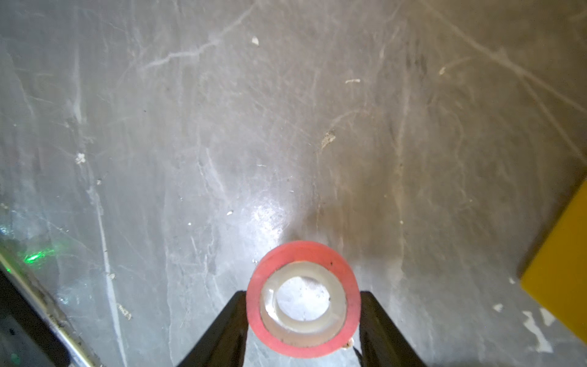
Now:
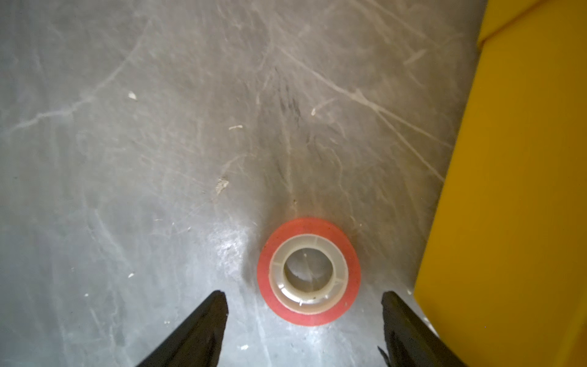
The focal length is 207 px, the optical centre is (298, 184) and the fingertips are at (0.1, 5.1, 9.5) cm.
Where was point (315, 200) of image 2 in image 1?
[424, 167]
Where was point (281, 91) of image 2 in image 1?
[409, 45]
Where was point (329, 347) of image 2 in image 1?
[408, 318]
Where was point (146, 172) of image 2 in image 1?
[257, 118]
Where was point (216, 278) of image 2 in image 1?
[307, 229]
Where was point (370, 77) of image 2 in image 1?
[521, 34]
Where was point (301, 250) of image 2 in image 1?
[398, 216]
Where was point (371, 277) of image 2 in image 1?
[471, 257]
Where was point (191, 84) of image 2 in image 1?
[315, 32]
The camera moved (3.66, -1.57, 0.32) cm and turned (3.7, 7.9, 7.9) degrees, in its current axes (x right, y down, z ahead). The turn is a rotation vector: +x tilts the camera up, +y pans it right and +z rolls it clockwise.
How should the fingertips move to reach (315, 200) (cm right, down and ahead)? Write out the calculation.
In image 1: (424, 167)
Lens distortion: small
Corrected for the turn = (424, 167) rotated by (-3.7, -7.9, -7.9) degrees = (385, 167)
Parallax in x = 385 − 315 = 70 px
Pixels from centre = 385 − 298 = 87 px
Depth = (focal length × move right − pixels from centre × move ahead) ÷ parallax = (207 × 3.66 − 87 × 0.32) ÷ 70 = (757.62 − 27.84) ÷ 70 = 729.78 ÷ 70 = 10.4 cm
Right of the camera = (x − centre x) × depth ÷ focal length = (315 − 298) × 10.4 ÷ 207 = 0.9 cm
Down from the camera = (y − centre y) × depth ÷ focal length = (200 − 184) × 10.4 ÷ 207 = 0.8 cm
Offset = (right, down, depth) − fingertips = (0.9, 0.8, 10.4) − (0.1, 5.1, 9.5) = (0.8, -4.3, 0.9) cm
Between the fingers? no
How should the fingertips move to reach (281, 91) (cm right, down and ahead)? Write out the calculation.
In image 1: (409, 45)
Lens distortion: small
Corrected for the turn = (409, 45) rotated by (-3.7, -7.9, -7.9) degrees = (354, 60)
Parallax in x = 354 − 281 = 73 px
Pixels from centre = 354 − 298 = 56 px
Depth = (focal length × move right − pixels from centre × move ahead) ÷ parallax = (207 × 3.66 − 56 × 0.32) ÷ 73 = (757.62 − 17.92) ÷ 73 = 739.7 ÷ 73 = 10.1 cm
Right of the camera ≈ -0.8 cm
Down from the camera ≈ -4.2 cm
Offset = (right, down, depth) − fingertips = (-0.8, -4.2, 10.1) − (0.1, 5.1, 9.5) = (-0.9, -9.3, 0.6) cm
Between the fingers? no
